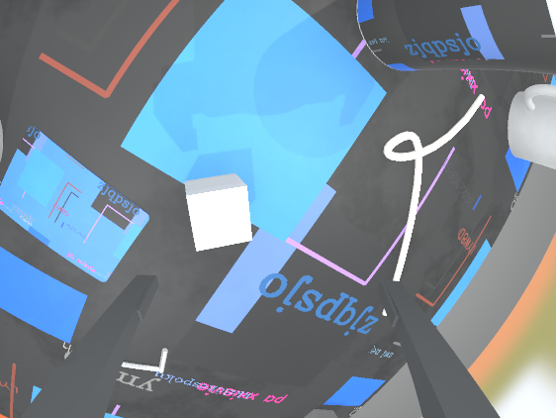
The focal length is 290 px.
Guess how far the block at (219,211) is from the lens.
12.9 centimeters

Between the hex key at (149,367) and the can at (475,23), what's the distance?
27.5 centimeters

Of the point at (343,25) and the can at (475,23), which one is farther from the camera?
the point at (343,25)

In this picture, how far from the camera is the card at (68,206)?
12.6 centimeters

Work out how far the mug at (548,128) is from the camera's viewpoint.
18.4 centimeters

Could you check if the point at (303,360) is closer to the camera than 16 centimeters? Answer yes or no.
no

